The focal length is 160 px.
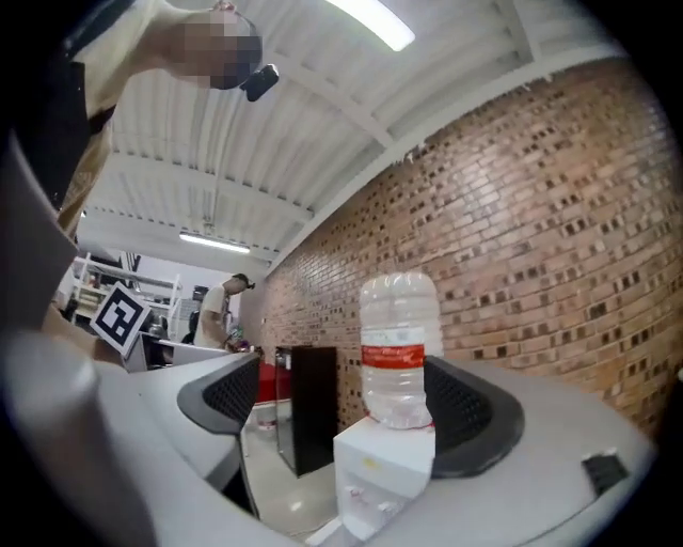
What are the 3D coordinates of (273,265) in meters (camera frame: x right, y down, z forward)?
(-1.499, -0.217, 3.309)

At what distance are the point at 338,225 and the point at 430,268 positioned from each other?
1085 millimetres

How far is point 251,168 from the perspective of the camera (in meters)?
1.54

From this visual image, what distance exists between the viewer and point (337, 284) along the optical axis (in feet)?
4.83

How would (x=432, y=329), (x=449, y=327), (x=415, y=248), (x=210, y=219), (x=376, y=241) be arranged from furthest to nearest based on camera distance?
(x=210, y=219), (x=376, y=241), (x=415, y=248), (x=449, y=327), (x=432, y=329)

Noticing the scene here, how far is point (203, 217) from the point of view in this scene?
2.12 meters

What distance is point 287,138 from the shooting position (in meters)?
1.29

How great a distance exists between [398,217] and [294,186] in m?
1.52

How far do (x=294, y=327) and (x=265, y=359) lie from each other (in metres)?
1.51

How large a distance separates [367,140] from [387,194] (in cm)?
78.2

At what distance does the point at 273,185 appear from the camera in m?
1.84

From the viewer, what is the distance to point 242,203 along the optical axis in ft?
6.68

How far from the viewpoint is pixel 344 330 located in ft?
4.25

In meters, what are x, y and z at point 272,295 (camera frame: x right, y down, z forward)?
(-1.369, 0.386, 2.964)

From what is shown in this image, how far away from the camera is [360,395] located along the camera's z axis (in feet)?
3.36

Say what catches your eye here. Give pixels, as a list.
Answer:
- dispenser (385, 464)
- person (224, 310)

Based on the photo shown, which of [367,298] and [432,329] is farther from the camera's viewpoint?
[367,298]

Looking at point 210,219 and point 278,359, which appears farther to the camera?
point 210,219
